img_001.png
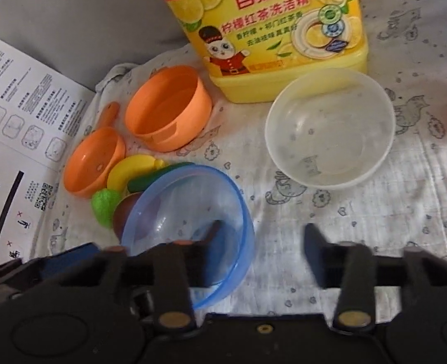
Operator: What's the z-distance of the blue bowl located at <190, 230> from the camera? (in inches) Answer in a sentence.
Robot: The estimated depth of the blue bowl located at <190, 230> from the camera is 10.0 inches.
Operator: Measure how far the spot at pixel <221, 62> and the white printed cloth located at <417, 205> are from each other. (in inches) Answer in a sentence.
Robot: The spot at pixel <221, 62> and the white printed cloth located at <417, 205> are 7.6 inches apart.
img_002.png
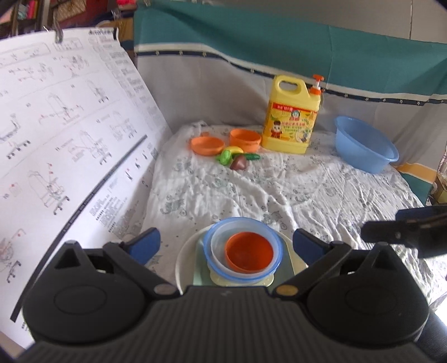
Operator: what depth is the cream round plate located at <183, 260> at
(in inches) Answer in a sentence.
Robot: The cream round plate located at <183, 260> lies at roughly 10.9 inches from the camera.
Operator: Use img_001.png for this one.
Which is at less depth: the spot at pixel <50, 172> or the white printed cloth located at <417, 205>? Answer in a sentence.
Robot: Between the spot at pixel <50, 172> and the white printed cloth located at <417, 205>, the lens is nearest to the white printed cloth located at <417, 205>.
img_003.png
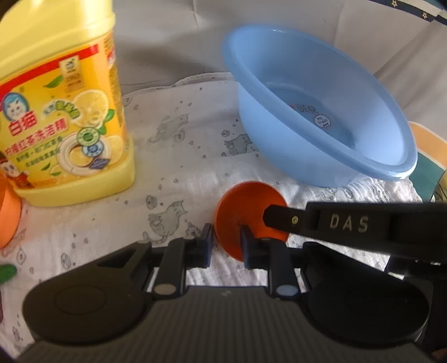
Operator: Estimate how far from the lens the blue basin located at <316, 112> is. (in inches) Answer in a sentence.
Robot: The camera sees the blue basin located at <316, 112> at a depth of 12.2 inches.
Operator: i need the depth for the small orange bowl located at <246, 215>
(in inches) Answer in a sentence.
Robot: The range from the camera to the small orange bowl located at <246, 215> is 6.1 inches.
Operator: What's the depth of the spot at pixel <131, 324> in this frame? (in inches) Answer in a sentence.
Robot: The spot at pixel <131, 324> has a depth from the camera of 1.7 inches.
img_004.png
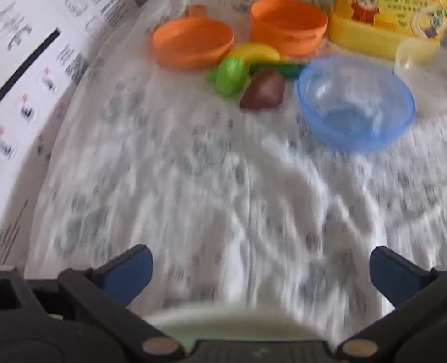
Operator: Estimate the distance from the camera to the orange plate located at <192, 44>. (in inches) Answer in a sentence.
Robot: From where the picture was taken, the orange plate located at <192, 44> is about 14.7 inches away.
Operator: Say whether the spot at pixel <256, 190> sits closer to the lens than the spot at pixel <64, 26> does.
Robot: Yes.
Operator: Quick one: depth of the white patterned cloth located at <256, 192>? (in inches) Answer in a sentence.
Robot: The distance between the lens and the white patterned cloth located at <256, 192> is 10.5 inches.
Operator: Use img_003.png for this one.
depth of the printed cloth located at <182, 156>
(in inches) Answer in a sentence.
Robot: Looking through the camera, the printed cloth located at <182, 156> is about 8.8 inches away.
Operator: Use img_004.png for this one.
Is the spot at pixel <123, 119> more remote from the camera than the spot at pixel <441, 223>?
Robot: Yes.
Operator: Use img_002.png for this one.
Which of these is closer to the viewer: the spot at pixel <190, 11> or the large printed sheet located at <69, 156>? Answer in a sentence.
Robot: Of the large printed sheet located at <69, 156> and the spot at pixel <190, 11>, the one nearer the lens is the large printed sheet located at <69, 156>.
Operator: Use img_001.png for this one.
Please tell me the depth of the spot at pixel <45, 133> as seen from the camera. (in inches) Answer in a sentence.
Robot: From where the picture was taken, the spot at pixel <45, 133> is about 18.0 inches away.
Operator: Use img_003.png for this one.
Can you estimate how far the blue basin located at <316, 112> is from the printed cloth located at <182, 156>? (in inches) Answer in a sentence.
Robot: The estimated distance from the blue basin located at <316, 112> to the printed cloth located at <182, 156> is 9.2 inches.
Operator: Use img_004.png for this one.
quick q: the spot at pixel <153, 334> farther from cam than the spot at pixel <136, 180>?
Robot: No.
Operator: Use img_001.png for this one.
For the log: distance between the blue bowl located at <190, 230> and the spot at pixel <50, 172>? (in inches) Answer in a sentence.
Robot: The straight-line distance between the blue bowl located at <190, 230> and the spot at pixel <50, 172> is 12.6 inches.
